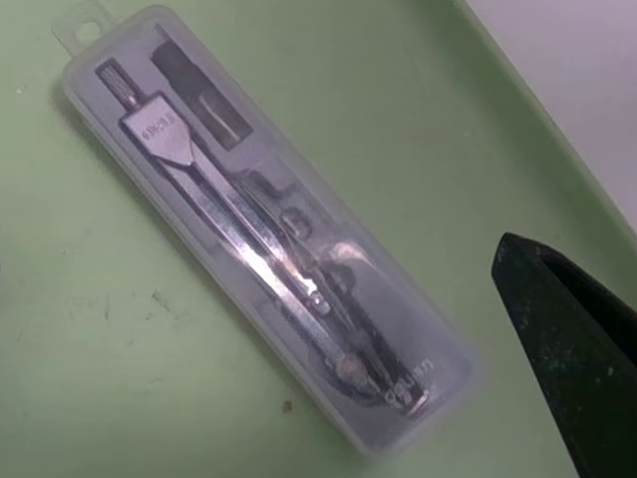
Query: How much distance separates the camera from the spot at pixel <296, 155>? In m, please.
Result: 0.172 m.
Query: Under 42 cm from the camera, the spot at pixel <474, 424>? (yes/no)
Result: Yes.
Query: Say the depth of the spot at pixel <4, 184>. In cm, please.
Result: 17.0 cm.
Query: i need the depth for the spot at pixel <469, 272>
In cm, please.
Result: 18.4 cm.
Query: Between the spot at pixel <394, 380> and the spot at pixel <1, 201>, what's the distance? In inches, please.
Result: 4.4 in.
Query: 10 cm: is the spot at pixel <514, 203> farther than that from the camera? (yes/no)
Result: Yes.
